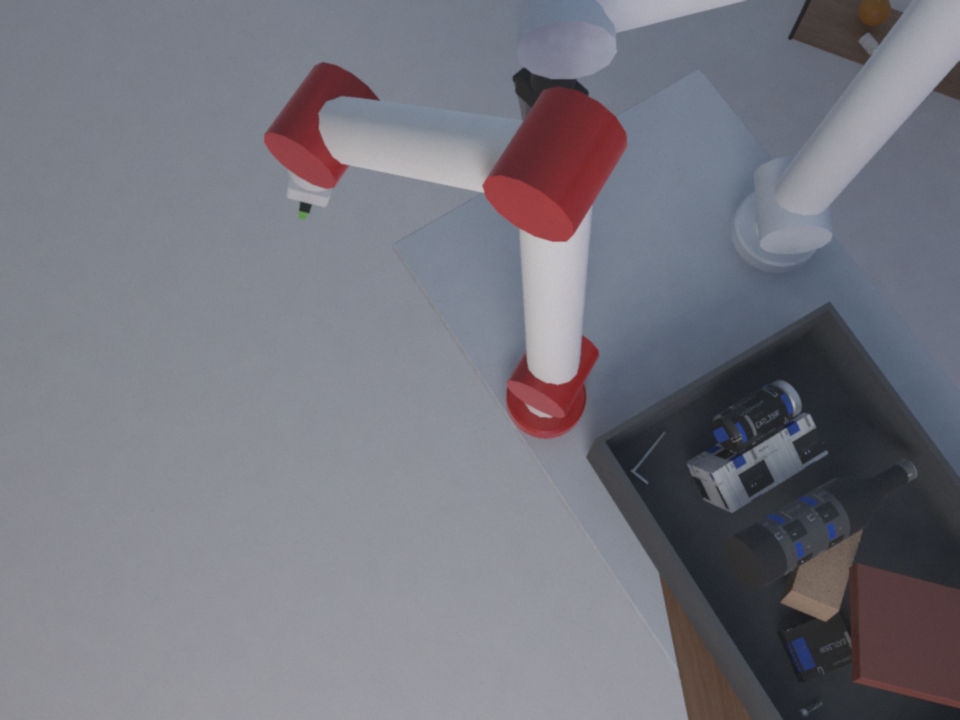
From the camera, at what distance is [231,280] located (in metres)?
2.50

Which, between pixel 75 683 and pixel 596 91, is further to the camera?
pixel 596 91

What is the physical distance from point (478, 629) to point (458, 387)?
55.4 centimetres

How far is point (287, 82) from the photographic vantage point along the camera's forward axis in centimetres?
267.2

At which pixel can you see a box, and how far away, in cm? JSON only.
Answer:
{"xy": [756, 464], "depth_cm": 143.0}

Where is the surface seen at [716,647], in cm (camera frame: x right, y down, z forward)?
(32.0, 38.9, 139.6)

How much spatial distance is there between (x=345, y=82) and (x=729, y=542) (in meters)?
0.76

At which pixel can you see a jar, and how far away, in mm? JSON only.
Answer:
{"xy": [756, 416], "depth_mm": 1407}

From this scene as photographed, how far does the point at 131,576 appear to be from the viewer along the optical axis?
7.517 feet

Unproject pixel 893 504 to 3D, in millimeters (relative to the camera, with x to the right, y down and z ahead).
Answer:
(606, 212, 1513)

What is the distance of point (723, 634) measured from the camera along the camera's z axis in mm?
1342

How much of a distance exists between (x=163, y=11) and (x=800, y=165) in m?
1.95

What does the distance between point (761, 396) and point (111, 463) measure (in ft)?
5.13

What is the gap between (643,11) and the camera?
3.405ft

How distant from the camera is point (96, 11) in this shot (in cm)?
273.3

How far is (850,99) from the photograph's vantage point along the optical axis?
125.7cm

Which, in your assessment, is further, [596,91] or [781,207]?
[596,91]

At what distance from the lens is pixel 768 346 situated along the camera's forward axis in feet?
4.84

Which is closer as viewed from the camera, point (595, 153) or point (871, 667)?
point (595, 153)
